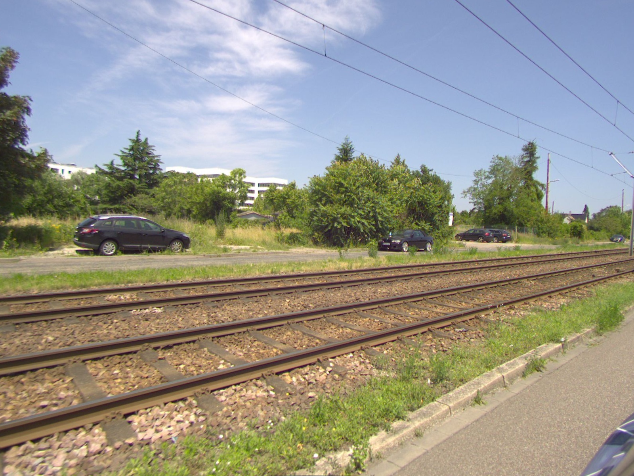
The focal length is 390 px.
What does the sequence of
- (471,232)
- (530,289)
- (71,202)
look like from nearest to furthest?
(530,289), (471,232), (71,202)

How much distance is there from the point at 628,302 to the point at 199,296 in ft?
27.8

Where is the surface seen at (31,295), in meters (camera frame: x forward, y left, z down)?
(6.73, 4.90, 0.95)

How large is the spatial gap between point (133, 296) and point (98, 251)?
963cm

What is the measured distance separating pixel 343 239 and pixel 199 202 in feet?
140

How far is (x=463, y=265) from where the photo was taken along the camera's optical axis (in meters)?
16.0

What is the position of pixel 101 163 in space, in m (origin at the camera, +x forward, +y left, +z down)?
(78.47, 43.25, -14.39)

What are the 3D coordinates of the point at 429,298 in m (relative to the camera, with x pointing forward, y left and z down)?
(8.28, -2.36, 1.22)

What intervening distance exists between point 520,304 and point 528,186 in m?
72.7

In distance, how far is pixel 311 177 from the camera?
77.3 feet

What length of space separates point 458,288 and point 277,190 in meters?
33.9

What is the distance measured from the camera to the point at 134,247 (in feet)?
51.3

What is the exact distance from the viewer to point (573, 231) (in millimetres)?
57492

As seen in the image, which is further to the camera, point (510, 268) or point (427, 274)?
point (510, 268)

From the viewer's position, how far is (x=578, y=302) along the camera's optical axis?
27.4ft

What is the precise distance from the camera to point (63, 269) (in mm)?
10356

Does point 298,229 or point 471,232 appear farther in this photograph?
point 471,232

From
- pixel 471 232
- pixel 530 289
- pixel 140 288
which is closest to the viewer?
pixel 140 288

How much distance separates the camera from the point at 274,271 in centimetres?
1110

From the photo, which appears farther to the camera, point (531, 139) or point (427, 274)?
point (531, 139)

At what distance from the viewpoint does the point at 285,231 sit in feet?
87.9

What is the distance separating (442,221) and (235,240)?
17.3m

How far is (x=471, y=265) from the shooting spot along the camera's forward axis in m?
15.9
